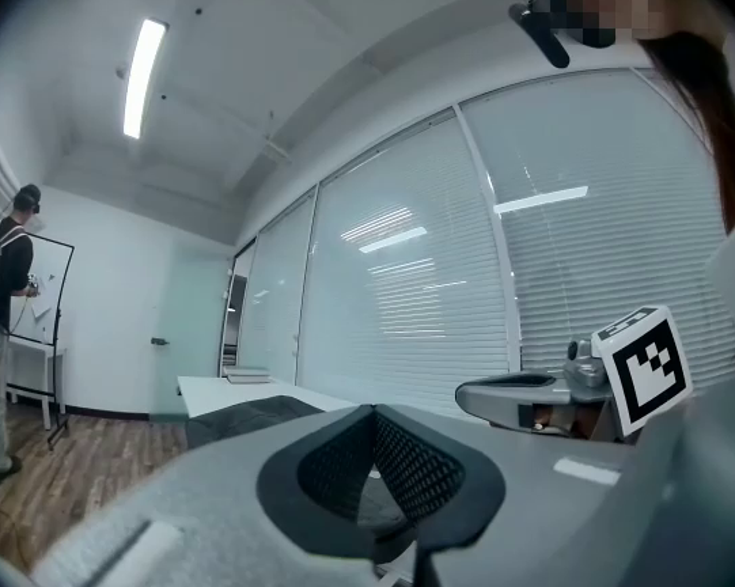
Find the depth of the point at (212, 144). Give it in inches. 78.9
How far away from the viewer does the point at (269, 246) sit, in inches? 74.6
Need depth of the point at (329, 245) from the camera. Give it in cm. 124.1
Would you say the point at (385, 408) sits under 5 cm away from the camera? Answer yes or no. no
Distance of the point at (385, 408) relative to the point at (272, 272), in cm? 181.3
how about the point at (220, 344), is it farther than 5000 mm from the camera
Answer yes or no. no
